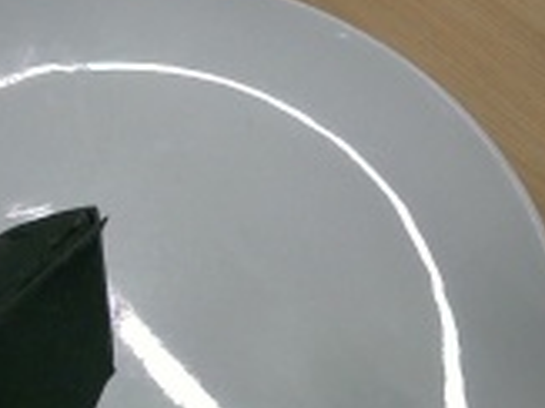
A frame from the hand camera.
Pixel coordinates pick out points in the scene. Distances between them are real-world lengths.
dist the spot at column 158, row 322 to the spot at column 493, row 406 = 7.5cm.
the spot at column 456, row 319 camera distance = 16.1cm.
the spot at column 325, row 195 distance from lens = 18.5cm.
